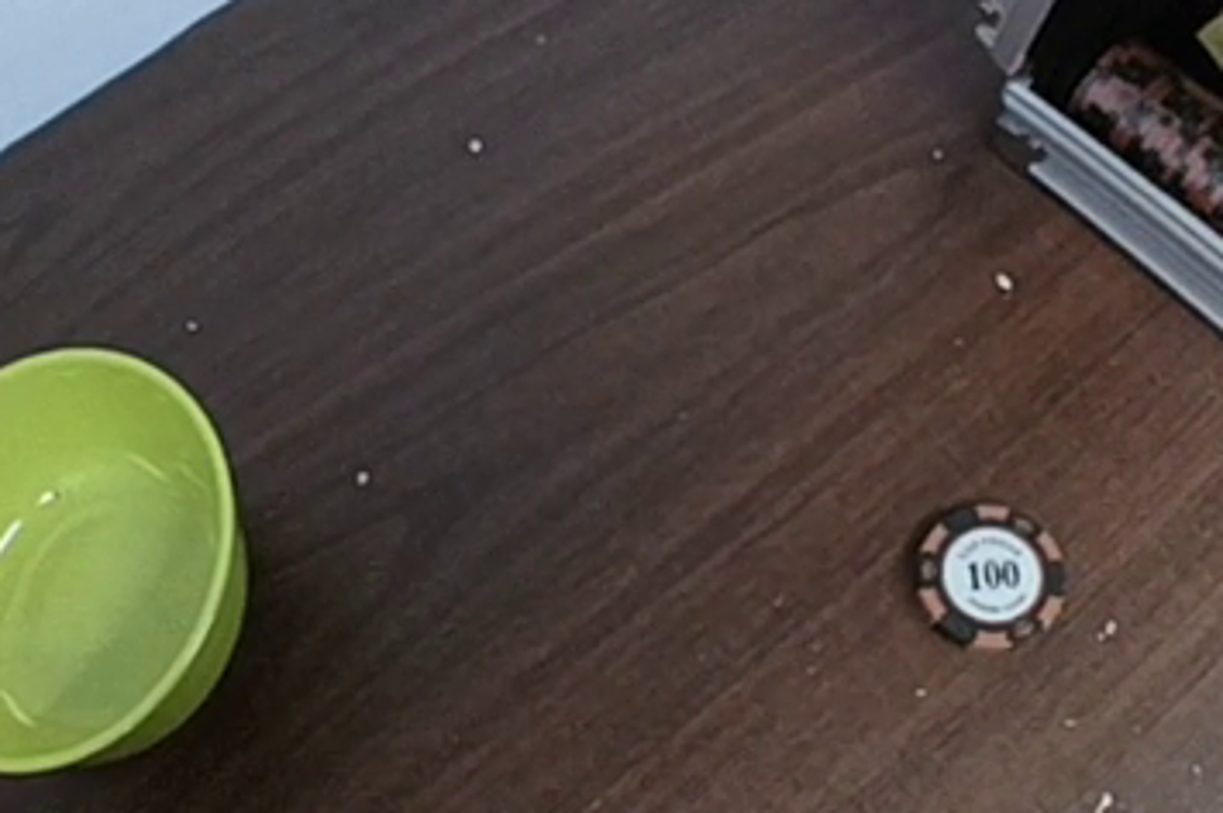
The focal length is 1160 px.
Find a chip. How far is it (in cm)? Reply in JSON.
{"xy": [987, 563], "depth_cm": 30.1}
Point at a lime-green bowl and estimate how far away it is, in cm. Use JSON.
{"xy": [53, 580], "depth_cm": 27.7}
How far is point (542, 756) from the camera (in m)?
0.276
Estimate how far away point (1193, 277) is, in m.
0.344
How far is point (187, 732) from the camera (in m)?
0.272
